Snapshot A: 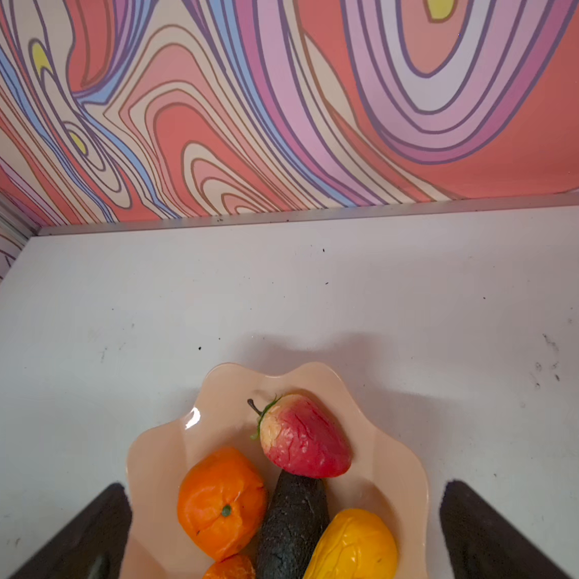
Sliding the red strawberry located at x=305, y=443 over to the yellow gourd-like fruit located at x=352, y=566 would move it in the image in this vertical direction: down.
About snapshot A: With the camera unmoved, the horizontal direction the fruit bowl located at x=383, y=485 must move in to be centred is left.
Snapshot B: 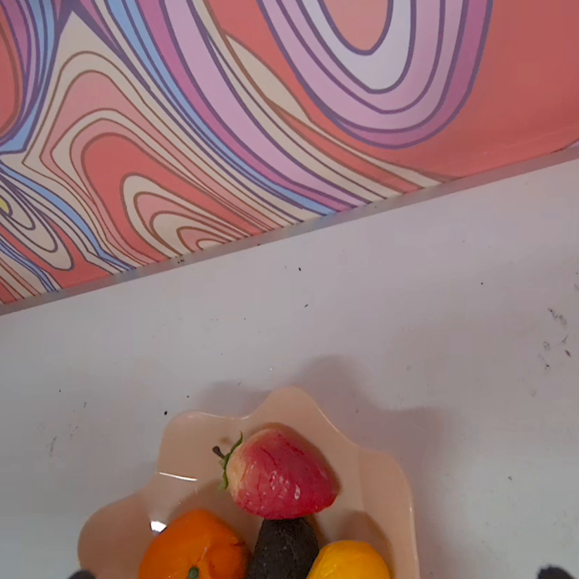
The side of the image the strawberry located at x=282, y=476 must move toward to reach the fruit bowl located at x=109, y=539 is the left.
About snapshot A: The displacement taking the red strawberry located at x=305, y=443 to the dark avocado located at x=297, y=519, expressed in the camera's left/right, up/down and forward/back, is 5mm left, 51mm down and 4mm back.
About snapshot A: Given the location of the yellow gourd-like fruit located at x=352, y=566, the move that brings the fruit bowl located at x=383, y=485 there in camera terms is 31mm left, 28mm down and 40mm back.
